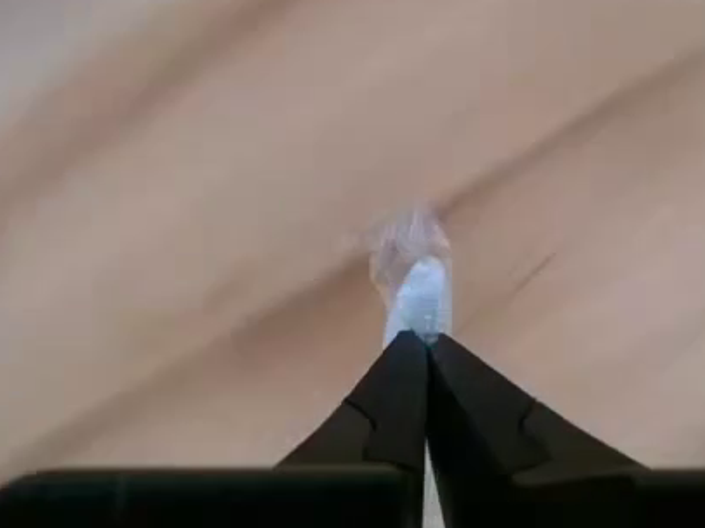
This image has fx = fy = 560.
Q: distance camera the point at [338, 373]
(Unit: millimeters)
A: 164 millimeters
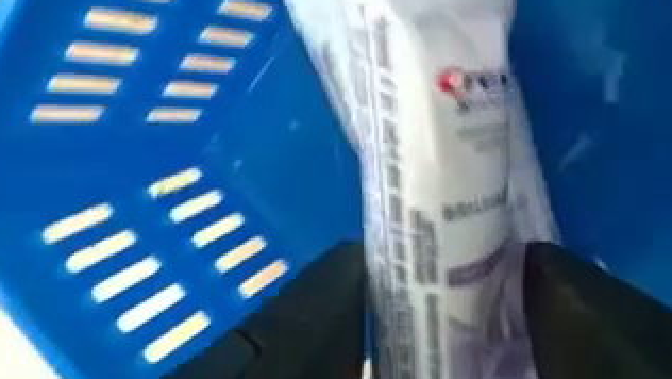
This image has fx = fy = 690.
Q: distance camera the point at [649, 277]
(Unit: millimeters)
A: 120 millimeters
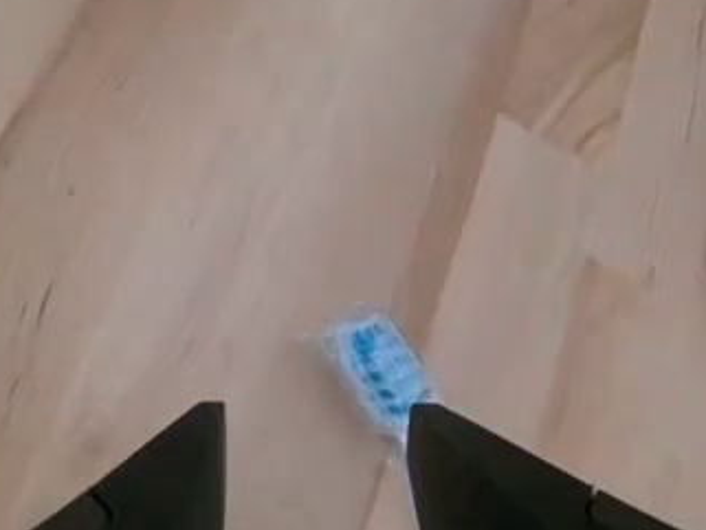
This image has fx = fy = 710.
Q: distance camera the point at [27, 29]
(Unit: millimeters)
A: 202 millimeters
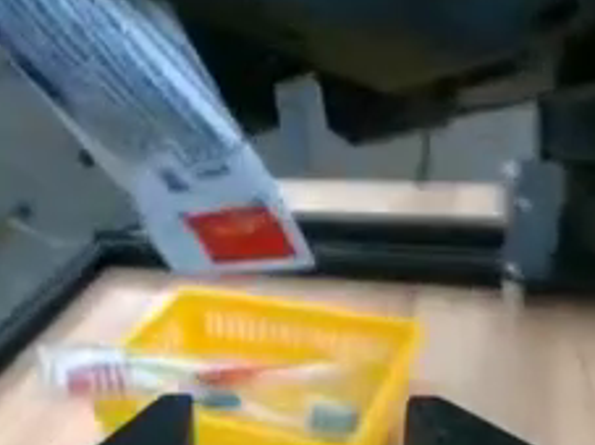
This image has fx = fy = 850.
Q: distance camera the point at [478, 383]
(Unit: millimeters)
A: 493 millimeters
